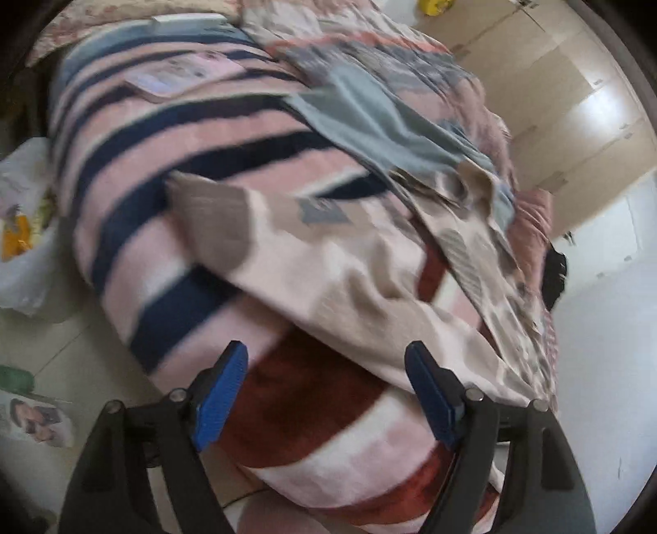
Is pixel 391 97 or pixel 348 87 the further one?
pixel 391 97

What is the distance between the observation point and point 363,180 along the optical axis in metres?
0.241

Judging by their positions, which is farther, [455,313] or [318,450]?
[455,313]

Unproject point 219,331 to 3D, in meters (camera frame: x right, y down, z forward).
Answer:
(-0.058, 0.029, 0.126)

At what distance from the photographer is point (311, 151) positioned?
21.5 centimetres

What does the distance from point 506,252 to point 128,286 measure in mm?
489

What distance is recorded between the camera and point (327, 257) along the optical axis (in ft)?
0.563

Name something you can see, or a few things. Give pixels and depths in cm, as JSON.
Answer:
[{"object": "pants", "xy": [349, 263], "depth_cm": 17.8}]

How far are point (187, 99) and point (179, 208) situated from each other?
12.4 cm

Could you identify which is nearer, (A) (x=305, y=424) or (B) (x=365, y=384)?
(A) (x=305, y=424)

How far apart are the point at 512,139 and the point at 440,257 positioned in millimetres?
1995

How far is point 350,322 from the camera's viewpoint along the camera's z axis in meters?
0.152

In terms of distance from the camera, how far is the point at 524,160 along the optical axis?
1368 millimetres

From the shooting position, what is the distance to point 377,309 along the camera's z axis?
0.162 meters

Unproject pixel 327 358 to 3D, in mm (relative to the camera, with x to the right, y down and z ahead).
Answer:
(0, 49, 146)

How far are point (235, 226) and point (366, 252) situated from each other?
0.101 m

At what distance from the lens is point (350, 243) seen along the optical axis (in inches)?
7.41

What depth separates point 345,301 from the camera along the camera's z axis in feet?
0.525
